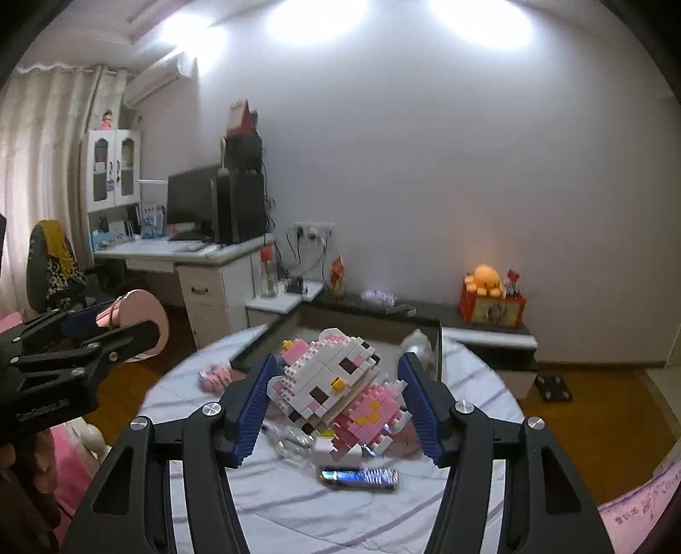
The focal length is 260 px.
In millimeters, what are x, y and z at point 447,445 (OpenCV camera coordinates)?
(33, 45, 62)

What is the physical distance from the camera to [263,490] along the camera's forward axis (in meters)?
0.200

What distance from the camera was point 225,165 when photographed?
1.125 metres

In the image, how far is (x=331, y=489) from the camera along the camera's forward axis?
0.208m

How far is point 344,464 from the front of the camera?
222mm

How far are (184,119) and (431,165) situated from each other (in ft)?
5.668

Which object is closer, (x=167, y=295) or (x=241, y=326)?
(x=241, y=326)

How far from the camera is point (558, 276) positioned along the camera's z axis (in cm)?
110.0

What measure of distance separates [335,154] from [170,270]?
40.66 inches

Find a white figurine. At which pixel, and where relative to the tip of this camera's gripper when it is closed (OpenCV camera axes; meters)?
(419, 341), offset (0.129, 0.040, 0.257)

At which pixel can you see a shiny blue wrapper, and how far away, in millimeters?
(360,477), 212 millimeters

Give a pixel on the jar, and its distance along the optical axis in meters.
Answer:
[144,307], 0.128 meters

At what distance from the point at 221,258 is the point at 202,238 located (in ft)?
1.419

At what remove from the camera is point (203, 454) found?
0.053m

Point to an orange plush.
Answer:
(487, 279)

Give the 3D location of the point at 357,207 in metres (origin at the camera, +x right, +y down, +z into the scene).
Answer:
(0.113, -0.435, 1.316)

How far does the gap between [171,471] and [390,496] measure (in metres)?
0.236

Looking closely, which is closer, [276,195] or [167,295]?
[276,195]

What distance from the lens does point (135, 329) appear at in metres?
0.115

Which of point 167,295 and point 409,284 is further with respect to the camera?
point 167,295

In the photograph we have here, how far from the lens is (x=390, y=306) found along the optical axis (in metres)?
1.310
